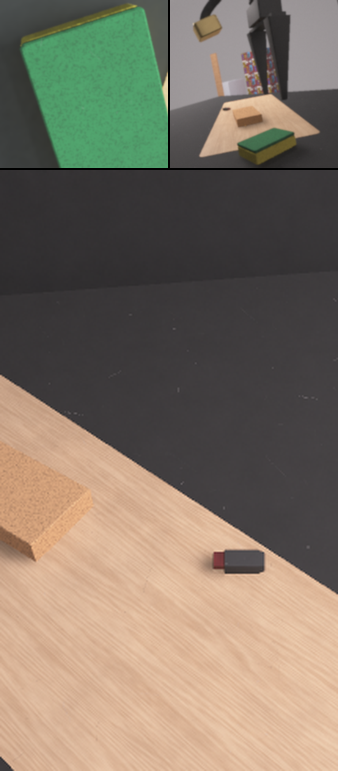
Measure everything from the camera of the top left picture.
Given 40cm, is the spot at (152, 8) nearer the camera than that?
Yes.
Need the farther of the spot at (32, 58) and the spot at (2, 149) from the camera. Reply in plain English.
The spot at (2, 149) is deeper.
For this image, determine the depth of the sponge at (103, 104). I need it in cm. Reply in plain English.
I'd estimate 20.8cm.
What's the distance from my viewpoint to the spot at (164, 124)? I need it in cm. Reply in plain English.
I'd estimate 21.6cm.
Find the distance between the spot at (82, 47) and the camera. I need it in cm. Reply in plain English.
Roughly 19.9cm.
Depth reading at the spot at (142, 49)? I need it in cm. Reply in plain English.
The camera is 20.3cm from the spot at (142, 49).
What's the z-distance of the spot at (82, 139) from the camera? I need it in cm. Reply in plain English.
Roughly 21.2cm from the viewpoint.
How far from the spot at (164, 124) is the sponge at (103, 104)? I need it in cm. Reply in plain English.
Estimated: 3.5cm.
